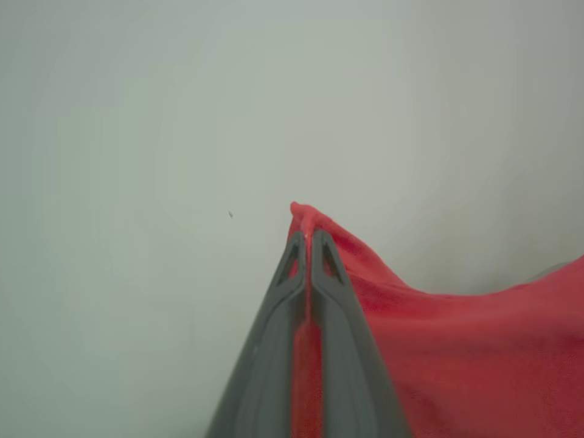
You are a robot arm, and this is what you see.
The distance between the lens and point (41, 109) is 31 cm.
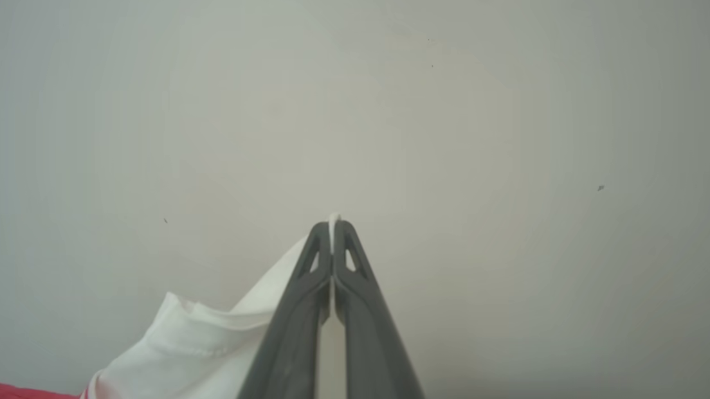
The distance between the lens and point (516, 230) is 39 cm.
